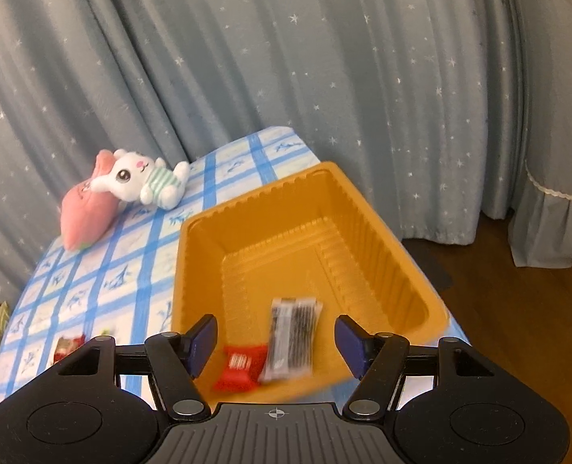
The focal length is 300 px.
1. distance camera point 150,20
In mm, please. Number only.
528
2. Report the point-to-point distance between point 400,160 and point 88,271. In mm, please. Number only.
1025
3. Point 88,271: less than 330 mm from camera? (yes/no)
No
